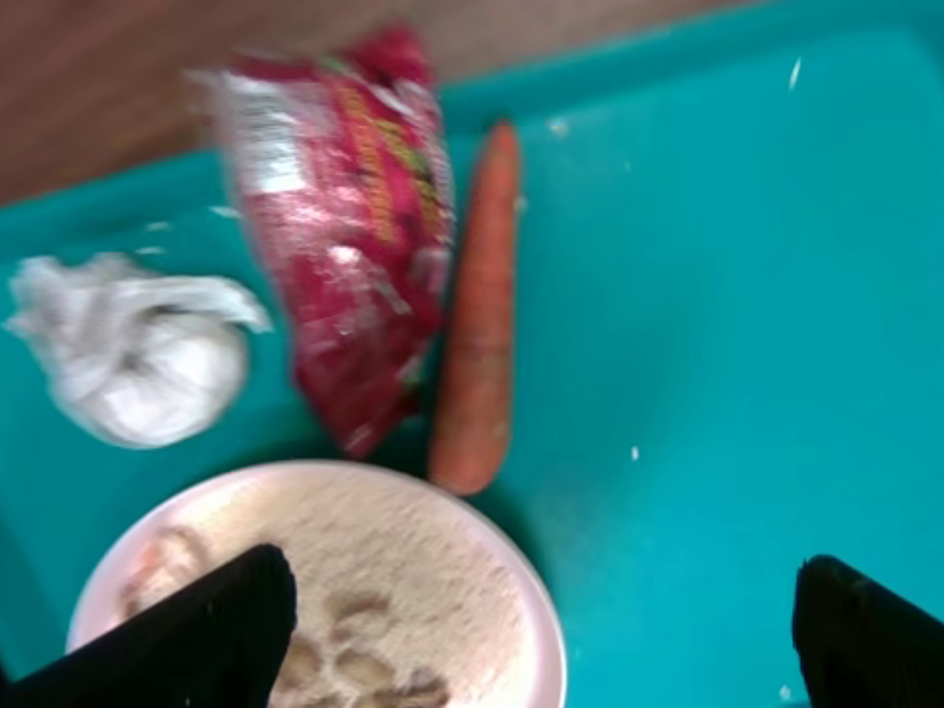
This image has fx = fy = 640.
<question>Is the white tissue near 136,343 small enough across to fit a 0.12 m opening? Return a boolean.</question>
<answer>true</answer>
